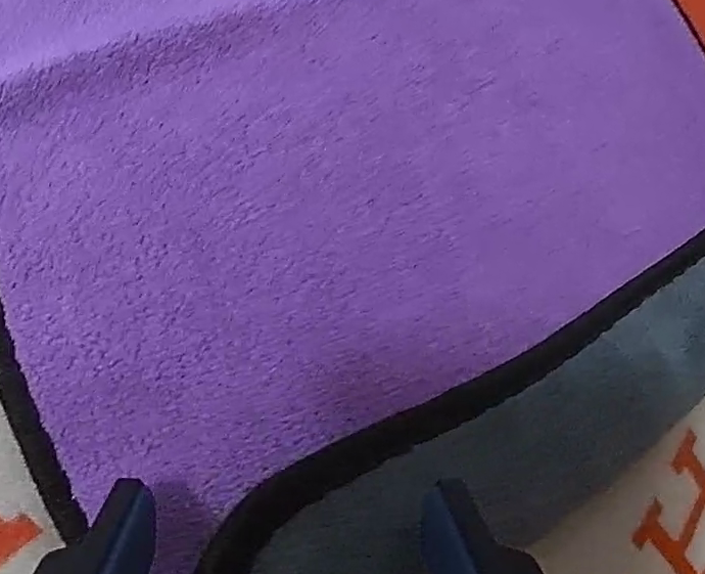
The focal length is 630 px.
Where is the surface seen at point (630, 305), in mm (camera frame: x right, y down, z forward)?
(84, 4, 176)

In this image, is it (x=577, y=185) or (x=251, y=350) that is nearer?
(x=251, y=350)

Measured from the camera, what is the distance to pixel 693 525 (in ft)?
0.58

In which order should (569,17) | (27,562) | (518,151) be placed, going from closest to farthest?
(27,562)
(518,151)
(569,17)

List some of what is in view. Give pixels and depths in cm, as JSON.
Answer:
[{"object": "purple towel", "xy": [285, 51], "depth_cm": 16.1}, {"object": "grey underside", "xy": [489, 461], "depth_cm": 14.3}]

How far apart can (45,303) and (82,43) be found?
0.226 ft

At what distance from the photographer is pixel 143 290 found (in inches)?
5.26

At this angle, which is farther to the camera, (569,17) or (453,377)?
(569,17)

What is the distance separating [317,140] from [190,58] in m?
0.04

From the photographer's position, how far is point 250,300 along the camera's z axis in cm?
14.1

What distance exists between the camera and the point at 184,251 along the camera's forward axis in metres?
0.14

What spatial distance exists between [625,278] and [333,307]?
0.317 feet

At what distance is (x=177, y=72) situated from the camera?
0.15 m

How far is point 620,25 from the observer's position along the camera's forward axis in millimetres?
219

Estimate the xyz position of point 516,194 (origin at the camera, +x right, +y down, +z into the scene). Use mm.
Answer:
(47, -27, 175)

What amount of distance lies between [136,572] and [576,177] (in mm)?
163

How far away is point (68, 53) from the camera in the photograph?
5.54 inches

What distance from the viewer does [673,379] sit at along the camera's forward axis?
0.566ft
